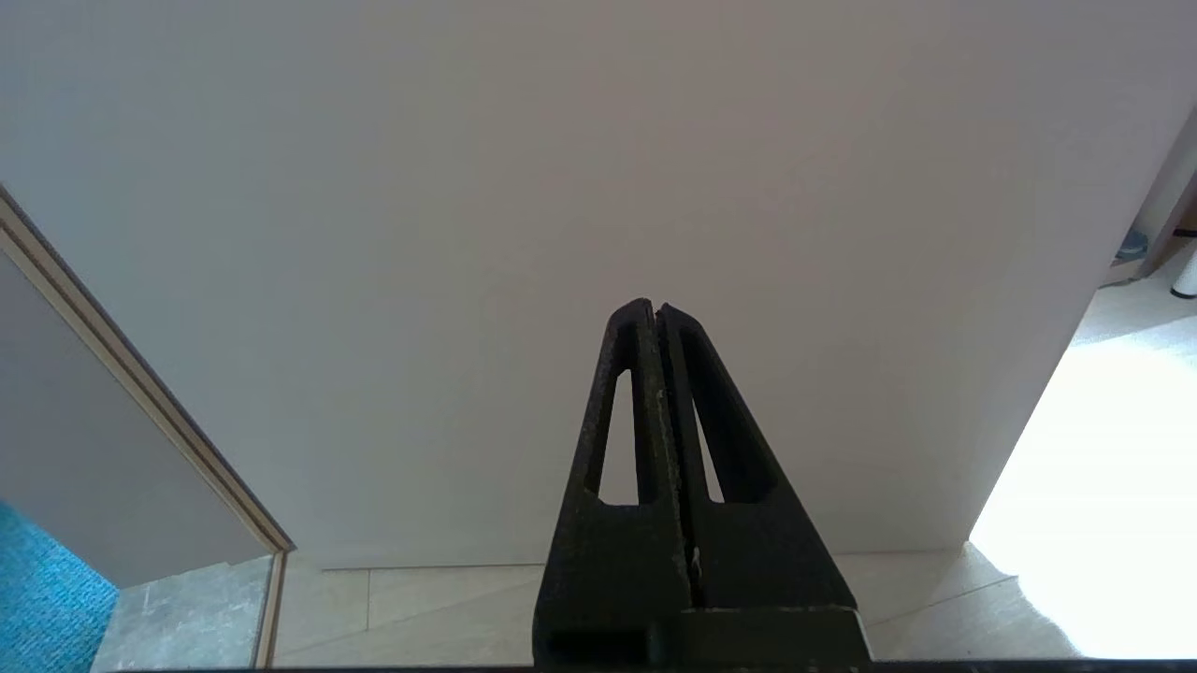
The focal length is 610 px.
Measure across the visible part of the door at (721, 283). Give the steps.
True size ≈ 93.2 cm
Endpoints: (86, 283), (1096, 283)
Apparent size = 1096 - 86 = 1010 px
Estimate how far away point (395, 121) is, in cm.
46.4
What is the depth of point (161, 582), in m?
0.93
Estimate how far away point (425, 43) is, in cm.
42.8
